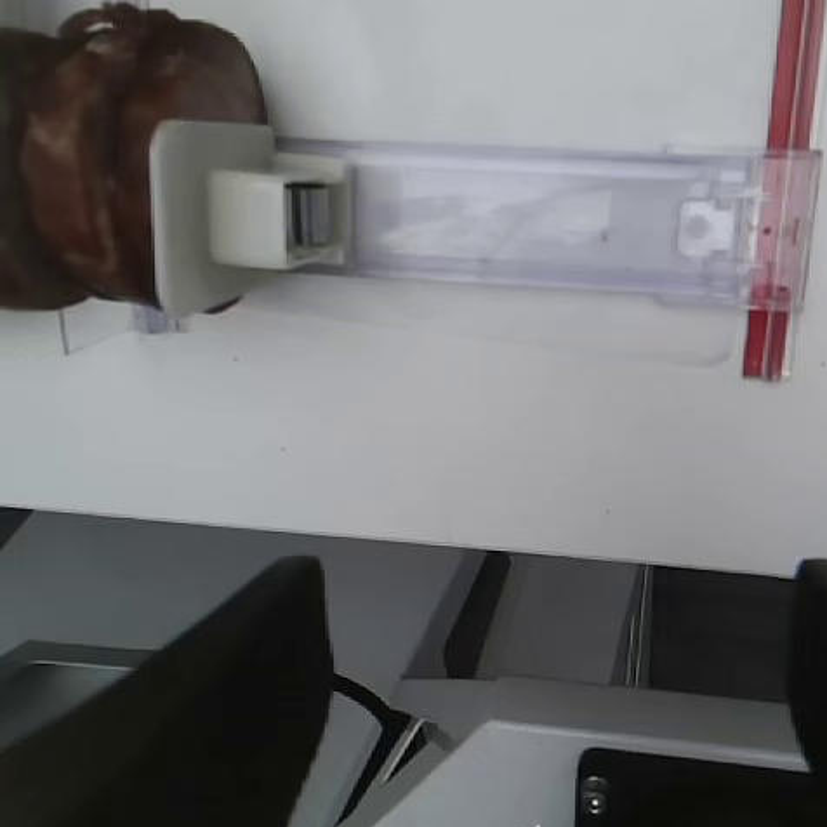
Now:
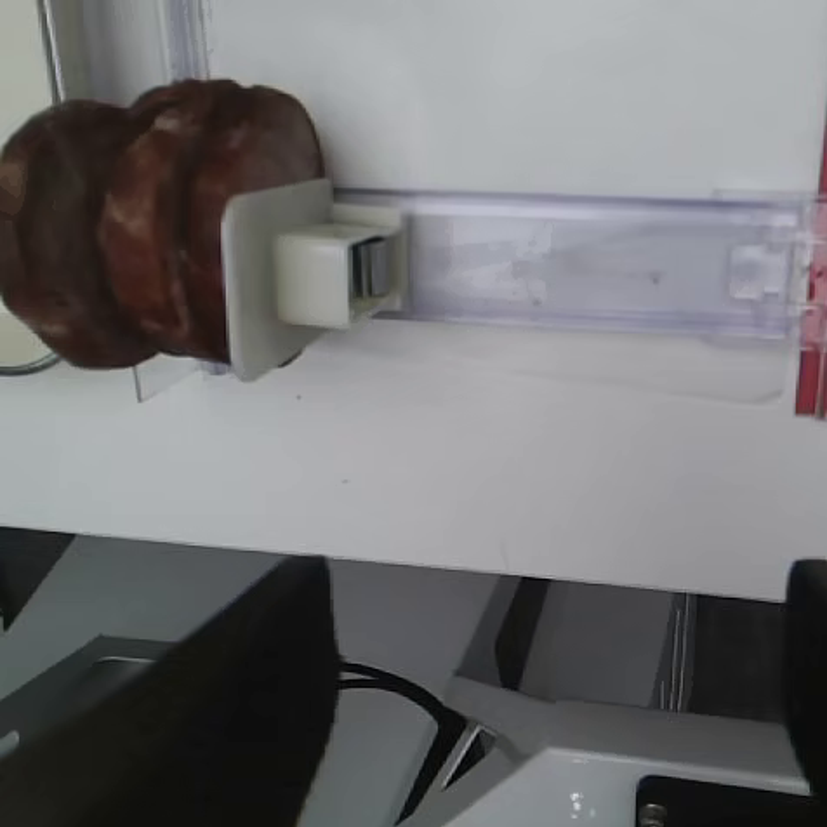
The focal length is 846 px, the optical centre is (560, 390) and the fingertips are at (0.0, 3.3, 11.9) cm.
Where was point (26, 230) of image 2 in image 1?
out of view
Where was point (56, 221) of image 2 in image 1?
out of view
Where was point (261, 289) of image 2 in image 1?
[193, 224]
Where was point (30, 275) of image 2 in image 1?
out of view
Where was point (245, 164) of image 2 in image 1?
[180, 92]
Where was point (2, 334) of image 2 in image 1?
out of view
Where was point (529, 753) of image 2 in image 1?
[469, 732]
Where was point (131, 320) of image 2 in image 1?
[55, 254]
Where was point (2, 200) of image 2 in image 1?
out of view
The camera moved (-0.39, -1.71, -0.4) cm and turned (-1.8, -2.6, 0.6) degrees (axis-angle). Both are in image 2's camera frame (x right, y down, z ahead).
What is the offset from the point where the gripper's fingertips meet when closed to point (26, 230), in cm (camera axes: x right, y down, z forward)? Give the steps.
Match in image 1: out of view, so can't triangulate
Estimated depth ≈ 16.6 cm
Right of the camera = (x − centre x) × depth ÷ focal length = (26 − 560) × 16.6 ÷ 846 = -10.5 cm
Down from the camera = (y − centre y) × depth ÷ focal length = (230 − 390) × 16.6 ÷ 846 = -3.1 cm
Offset = (right, down, depth) − fingertips = (-10.5, -3.1, 16.6) − (0.0, 3.3, 11.9) = (-10.5, -6.4, 4.7) cm
Between the fingers? no
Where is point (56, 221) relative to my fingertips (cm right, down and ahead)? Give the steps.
Match in image 1: out of view, so can't triangulate
Estimated depth ≈ 17.0 cm
Right of the camera = (x − centre x) × depth ÷ focal length = (56 − 560) × 17.0 ÷ 846 = -10.1 cm
Down from the camera = (y − centre y) × depth ÷ focal length = (221 − 390) × 17.0 ÷ 846 = -3.4 cm
Offset = (right, down, depth) − fingertips = (-10.1, -3.4, 17.0) − (0.0, 3.3, 11.9) = (-10.1, -6.7, 5.1) cm
Between the fingers? no
